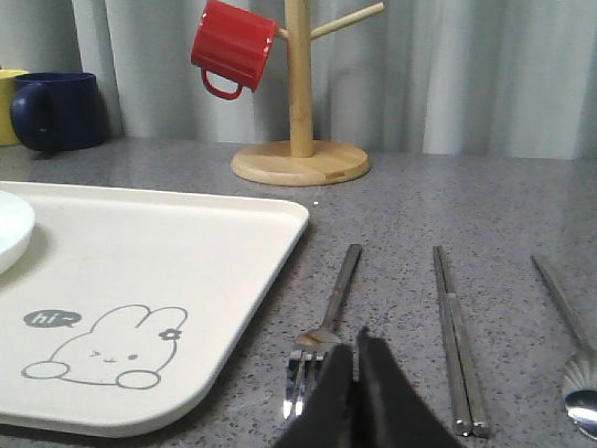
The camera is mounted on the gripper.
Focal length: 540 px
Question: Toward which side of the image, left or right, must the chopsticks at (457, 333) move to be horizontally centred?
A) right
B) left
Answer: B) left

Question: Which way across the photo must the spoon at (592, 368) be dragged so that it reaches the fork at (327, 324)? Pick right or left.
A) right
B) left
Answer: B) left

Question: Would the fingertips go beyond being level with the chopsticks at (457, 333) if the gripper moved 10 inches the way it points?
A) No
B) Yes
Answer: B) Yes

